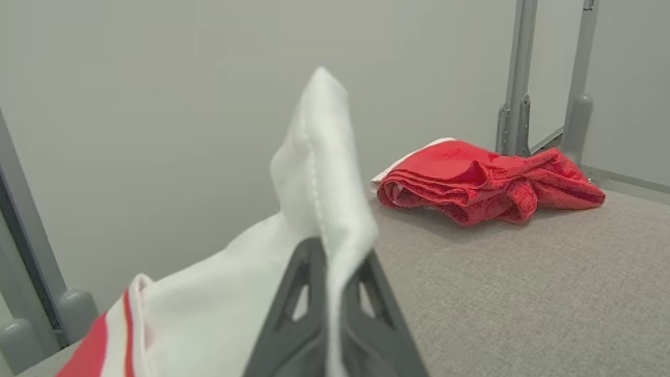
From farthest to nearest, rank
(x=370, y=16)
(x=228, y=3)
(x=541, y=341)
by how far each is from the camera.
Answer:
(x=370, y=16)
(x=228, y=3)
(x=541, y=341)

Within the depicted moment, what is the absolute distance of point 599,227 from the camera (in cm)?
41.9

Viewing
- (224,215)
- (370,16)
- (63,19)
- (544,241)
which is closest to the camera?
(544,241)

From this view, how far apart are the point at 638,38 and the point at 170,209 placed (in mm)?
901

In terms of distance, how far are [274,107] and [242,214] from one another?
160mm

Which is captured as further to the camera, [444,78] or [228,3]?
[444,78]

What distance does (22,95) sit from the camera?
50.9cm

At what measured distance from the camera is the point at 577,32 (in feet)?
3.688

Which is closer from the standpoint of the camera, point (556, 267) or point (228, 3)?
point (556, 267)

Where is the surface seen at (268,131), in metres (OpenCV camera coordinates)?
(-0.094, -0.080, 0.732)

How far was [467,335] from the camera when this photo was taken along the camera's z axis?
12.05 inches

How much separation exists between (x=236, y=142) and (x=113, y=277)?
234 mm

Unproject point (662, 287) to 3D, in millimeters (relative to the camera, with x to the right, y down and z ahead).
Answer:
(228, 69, 342)

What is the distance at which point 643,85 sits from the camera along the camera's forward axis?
984 mm

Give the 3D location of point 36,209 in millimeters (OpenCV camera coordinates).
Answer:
(-320, 23, 547)

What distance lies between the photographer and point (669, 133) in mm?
978

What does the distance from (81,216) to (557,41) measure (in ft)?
3.310

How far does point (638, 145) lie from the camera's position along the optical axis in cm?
102.9

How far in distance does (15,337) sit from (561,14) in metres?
1.130

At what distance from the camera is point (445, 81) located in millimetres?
989

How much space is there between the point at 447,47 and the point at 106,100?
0.629 metres

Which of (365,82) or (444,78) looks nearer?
(365,82)

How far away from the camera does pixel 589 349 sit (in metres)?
0.291
